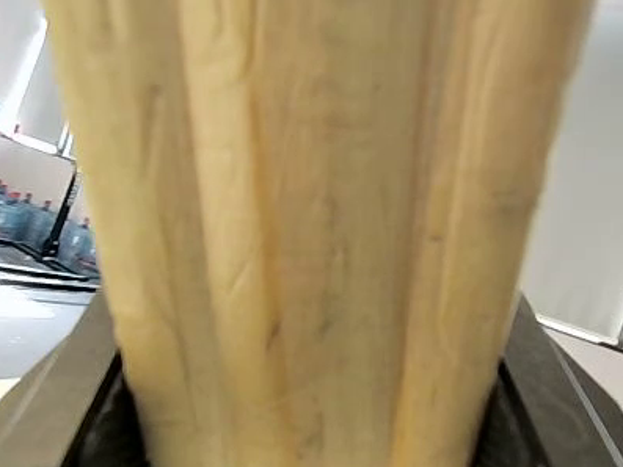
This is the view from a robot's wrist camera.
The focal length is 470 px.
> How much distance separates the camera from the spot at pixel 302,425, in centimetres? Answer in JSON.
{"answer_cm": 6.3}
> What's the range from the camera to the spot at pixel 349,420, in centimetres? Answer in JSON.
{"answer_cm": 6.2}
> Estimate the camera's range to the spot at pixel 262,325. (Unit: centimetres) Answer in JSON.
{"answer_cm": 5.7}
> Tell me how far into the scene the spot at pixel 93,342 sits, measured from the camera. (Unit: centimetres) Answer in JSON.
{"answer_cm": 6.6}
